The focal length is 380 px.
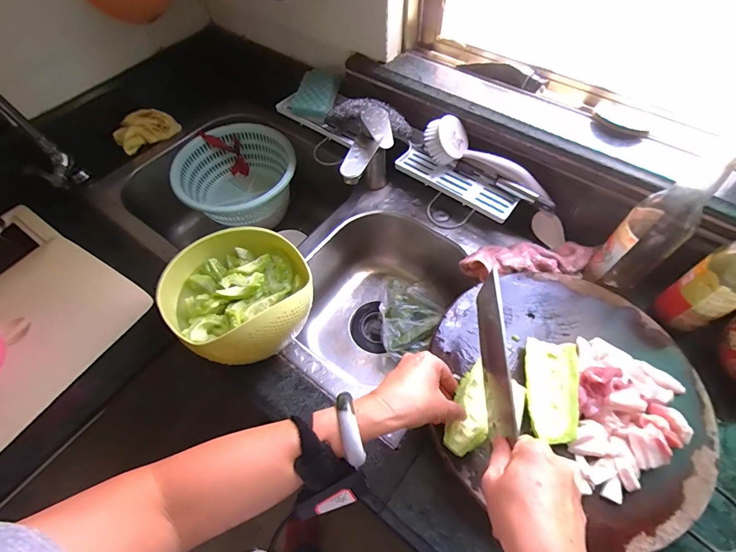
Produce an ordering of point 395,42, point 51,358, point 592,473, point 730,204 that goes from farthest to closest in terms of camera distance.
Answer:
point 395,42, point 51,358, point 730,204, point 592,473

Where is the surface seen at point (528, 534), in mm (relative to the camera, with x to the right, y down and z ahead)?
(112, 181, 264)

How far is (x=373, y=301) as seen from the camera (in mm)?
776

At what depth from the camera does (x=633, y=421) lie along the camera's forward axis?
443 millimetres

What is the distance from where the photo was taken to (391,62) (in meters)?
0.685

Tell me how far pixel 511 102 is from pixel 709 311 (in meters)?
0.406

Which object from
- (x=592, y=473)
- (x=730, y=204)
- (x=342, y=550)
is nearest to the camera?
(x=592, y=473)

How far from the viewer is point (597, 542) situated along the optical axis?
0.400m

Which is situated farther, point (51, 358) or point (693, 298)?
point (51, 358)

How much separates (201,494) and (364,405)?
15.2cm

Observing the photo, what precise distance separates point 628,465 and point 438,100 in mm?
577

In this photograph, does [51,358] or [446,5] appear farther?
[446,5]

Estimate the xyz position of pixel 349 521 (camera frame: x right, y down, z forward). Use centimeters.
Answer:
(-5.5, 74.3, 114.2)

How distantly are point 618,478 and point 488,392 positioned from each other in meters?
0.161

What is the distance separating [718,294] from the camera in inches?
18.48

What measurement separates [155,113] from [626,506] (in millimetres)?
1023

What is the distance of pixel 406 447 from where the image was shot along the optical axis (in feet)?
1.591

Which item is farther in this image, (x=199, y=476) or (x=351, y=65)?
(x=351, y=65)

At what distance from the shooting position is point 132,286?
0.623m

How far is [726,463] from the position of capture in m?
0.477

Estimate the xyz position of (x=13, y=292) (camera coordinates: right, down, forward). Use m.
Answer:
(-0.584, 0.027, 0.623)

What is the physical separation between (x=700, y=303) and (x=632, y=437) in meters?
0.208

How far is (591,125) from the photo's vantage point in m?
0.587
